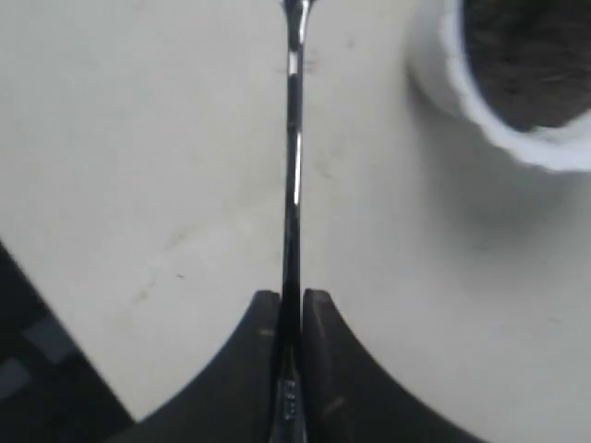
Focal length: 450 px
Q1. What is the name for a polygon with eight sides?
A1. An octagon

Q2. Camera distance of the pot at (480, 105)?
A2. 16.1 cm.

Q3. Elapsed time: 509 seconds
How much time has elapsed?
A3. 509 seconds

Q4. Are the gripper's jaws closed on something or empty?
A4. Closed on something

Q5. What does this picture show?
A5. A dark gripper holds a thin, shiny black rod-like object above a pale, marked surface, with part of a white round container with dark contents at the upper right.

